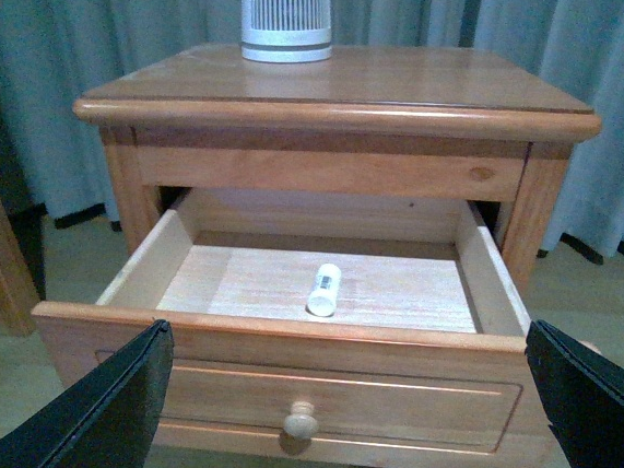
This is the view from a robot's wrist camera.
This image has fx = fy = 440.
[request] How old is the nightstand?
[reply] I can't tell its age from a photo.
[request] Find the depth of the small round knob located at [301, 419].
[reply] 0.314 m
[request] How far does the point located at [324, 289] sit from the white-and-grey ribbed cylinder located at [286, 16]?
[reply] 0.357 m
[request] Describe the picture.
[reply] A wooden nightstand with a white ribbed cylinder on top has its drawer pulled open, showing a small white cylindrical object inside, with blue-grey curtains behind and dark gripper fingers at the lower corners.
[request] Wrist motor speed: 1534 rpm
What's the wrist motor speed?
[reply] The wrist motor speed is 1534 rpm.
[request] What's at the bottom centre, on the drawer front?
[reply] A small round knob.
